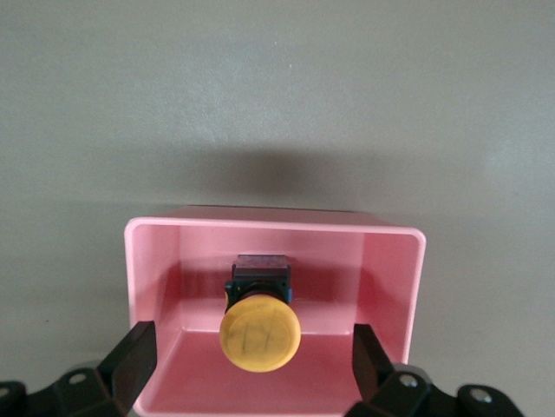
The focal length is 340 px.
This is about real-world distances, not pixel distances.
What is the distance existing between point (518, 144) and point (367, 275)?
0.454 feet

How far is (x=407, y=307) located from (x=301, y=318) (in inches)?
3.48

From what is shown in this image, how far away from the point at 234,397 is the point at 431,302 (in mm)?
155

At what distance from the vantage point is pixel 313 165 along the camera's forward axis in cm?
22.5

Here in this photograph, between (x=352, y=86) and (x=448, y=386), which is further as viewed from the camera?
(x=448, y=386)

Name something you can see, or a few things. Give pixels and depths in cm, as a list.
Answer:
- pink plastic tray (148, 287): 17.3 cm

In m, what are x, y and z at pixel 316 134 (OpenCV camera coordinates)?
(0.024, -0.050, 0.221)

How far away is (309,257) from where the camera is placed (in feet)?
0.773

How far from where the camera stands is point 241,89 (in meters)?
0.213

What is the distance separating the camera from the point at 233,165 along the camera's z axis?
222 mm

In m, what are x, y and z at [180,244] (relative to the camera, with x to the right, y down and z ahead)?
(-0.067, 0.023, 0.227)

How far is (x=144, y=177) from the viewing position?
22.0 cm

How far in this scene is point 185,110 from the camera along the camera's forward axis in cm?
21.4

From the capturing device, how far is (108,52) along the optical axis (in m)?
0.205

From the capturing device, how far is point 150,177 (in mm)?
220

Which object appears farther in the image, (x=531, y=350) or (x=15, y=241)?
(x=531, y=350)

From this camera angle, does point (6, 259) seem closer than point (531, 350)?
Yes

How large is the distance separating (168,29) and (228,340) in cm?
18.4
